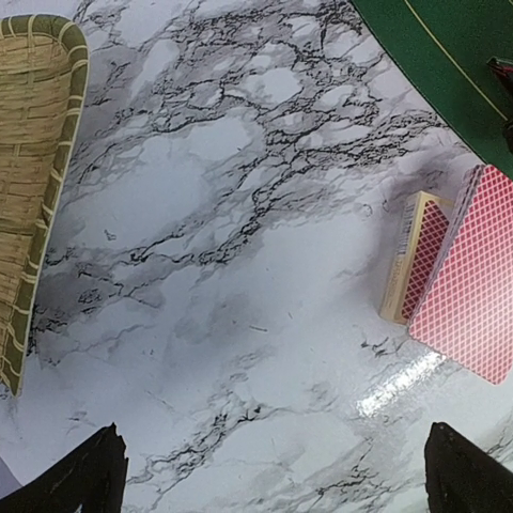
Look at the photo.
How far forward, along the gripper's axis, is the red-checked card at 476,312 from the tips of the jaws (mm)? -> It's 60 millimeters.
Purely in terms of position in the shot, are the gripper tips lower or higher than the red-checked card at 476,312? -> The gripper tips are lower in the shot.
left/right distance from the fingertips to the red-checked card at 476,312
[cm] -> 9.2 centimeters to the right or so.
